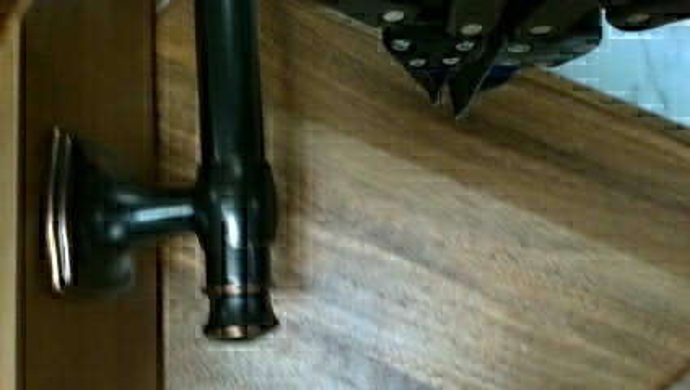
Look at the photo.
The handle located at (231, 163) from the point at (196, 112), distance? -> Roughly 88 millimetres in a straight line.
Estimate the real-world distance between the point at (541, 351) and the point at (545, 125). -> I'd say 103 millimetres.
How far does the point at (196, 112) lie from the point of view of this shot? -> About 242 millimetres from the camera.
